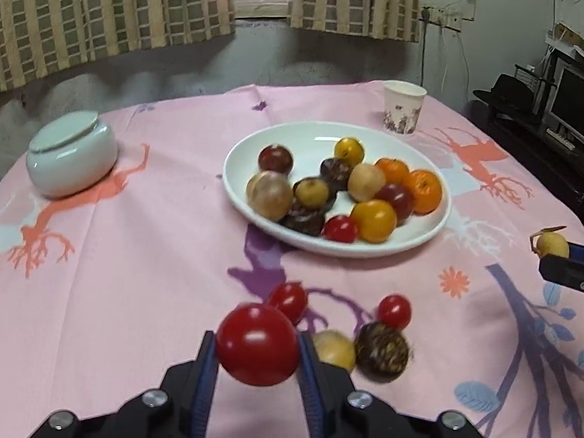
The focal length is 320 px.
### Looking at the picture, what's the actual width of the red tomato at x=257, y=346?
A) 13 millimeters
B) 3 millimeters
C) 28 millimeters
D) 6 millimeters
C)

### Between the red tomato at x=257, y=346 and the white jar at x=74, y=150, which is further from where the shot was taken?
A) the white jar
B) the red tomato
A)

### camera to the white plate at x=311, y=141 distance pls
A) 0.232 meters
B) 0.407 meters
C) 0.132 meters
B)

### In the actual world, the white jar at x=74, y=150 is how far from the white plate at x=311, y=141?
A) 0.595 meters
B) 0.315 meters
B)

